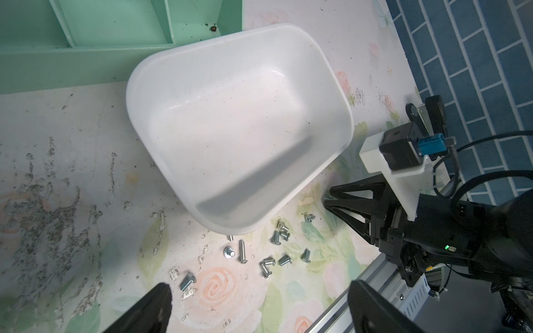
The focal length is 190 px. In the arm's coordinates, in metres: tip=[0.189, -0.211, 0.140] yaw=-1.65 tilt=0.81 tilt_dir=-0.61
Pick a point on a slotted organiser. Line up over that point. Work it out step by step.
Slotted organiser: at (115, 26)
Spot straight below the gripper: (206, 247)
Gap right in the image ≈ -0.102 m
Gap up in the image ≈ 0.199 m
Image right, in the arm's axes = (cos(yaw), sin(yaw)) = (cos(-1.65), sin(-1.65)) = (-0.079, -0.997)
Image up, in the arm's axes = (-sin(yaw), cos(yaw)) = (0.997, -0.079)
Move = gap right × image right + gap up × image up = -0.102 × (-0.079, -0.997) + 0.199 × (0.997, -0.079) = (0.206, 0.086) m
Target = tip + move = (0.189, -0.211) + (0.206, 0.086) = (0.395, -0.125) m
Distance to move = √(0.206² + 0.086²) = 0.223 m
Lined up to begin with (within 0.02 m)? 0.223 ≥ 0.02, so no
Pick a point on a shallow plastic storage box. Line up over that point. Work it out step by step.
Shallow plastic storage box: at (231, 130)
Spot straight below the gripper: (206, 247)
Gap right in the image ≈ 0.022 m
Gap up in the image ≈ 0.134 m
Image right, in the arm's axes = (cos(yaw), sin(yaw)) = (cos(-1.65), sin(-1.65)) = (-0.079, -0.997)
Image up, in the arm's axes = (-sin(yaw), cos(yaw)) = (0.997, -0.079)
Move = gap right × image right + gap up × image up = 0.022 × (-0.079, -0.997) + 0.134 × (0.997, -0.079) = (0.132, -0.033) m
Target = tip + move = (0.189, -0.211) + (0.132, -0.033) = (0.321, -0.244) m
Distance to move = √(0.132² + (-0.033)²) = 0.136 m
Lined up to begin with (within 0.02 m)? 0.136 ≥ 0.02, so no
